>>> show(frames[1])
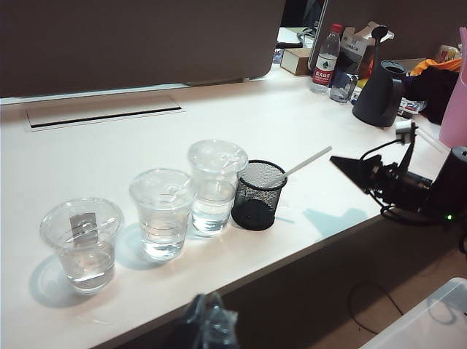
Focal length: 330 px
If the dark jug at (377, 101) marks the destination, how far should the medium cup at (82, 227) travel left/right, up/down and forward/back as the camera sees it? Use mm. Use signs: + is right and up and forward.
(630, 294, 601)
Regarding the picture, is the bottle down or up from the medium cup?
up
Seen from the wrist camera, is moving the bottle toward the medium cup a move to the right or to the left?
left
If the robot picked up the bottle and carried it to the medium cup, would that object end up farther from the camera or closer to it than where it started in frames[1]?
closer
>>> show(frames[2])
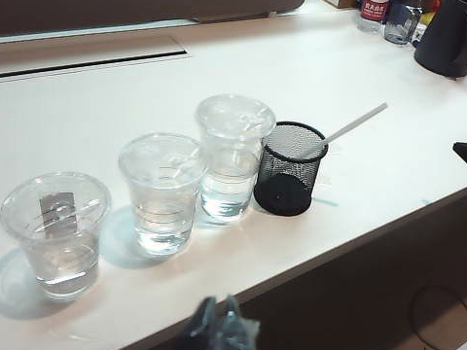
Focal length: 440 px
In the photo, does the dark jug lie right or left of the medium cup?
right
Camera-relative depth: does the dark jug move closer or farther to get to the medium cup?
closer
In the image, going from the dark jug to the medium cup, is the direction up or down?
down
